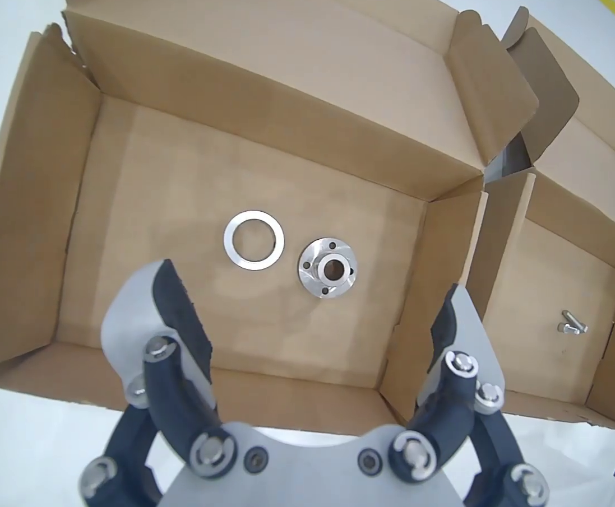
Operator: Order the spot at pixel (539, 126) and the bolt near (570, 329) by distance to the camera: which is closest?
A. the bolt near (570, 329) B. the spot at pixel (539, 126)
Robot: B.
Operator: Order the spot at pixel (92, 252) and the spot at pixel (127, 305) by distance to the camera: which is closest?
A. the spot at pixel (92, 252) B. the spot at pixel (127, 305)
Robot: B.
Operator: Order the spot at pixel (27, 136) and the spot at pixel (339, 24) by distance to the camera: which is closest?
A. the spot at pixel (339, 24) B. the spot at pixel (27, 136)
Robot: B.
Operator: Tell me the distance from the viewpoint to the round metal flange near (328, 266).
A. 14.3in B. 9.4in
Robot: B.
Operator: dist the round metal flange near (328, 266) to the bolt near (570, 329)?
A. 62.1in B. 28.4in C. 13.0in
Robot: C.
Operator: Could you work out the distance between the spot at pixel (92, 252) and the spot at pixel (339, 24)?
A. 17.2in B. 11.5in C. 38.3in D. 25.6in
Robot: B.
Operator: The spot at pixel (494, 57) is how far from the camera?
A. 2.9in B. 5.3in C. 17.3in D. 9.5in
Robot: D.
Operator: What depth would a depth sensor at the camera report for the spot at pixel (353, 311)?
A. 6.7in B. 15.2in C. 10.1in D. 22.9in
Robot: C.
